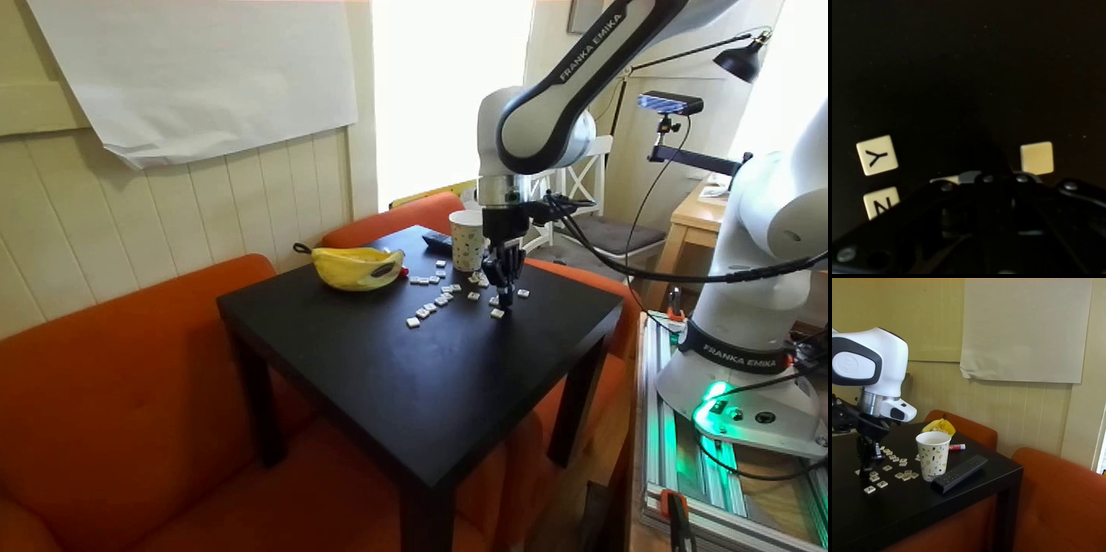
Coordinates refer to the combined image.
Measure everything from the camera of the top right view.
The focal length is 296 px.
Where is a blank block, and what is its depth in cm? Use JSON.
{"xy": [1037, 157], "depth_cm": 17.9}
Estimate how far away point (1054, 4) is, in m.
0.169
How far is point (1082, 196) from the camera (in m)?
0.114
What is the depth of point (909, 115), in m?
0.165
